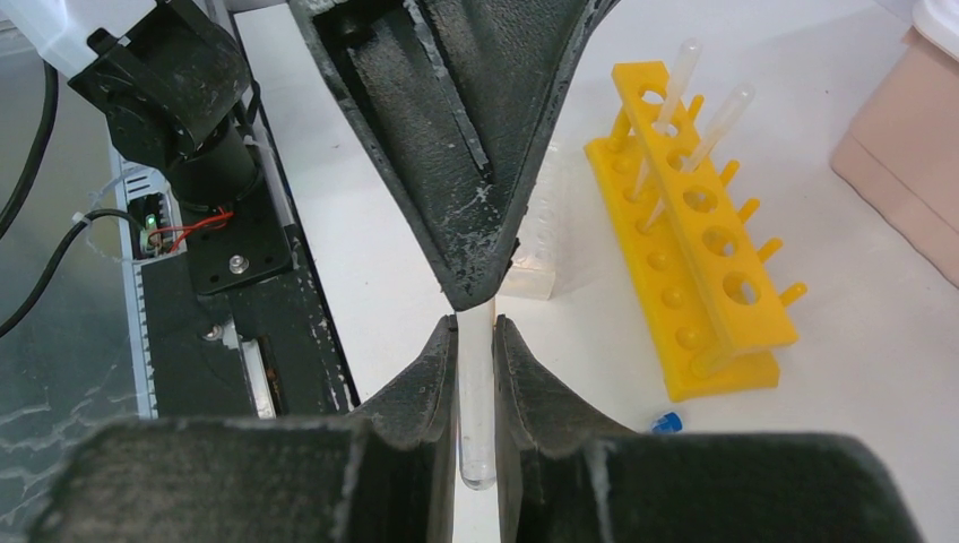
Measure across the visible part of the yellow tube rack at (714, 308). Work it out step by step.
Actual size ≈ 24.7 cm
Edges: (642, 63), (753, 388)
Size in the image = √((753 − 642)² + (388 − 63)²) = 343 px
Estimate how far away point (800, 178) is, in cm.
43.6
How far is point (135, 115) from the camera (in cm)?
28.0
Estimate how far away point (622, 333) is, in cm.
35.6
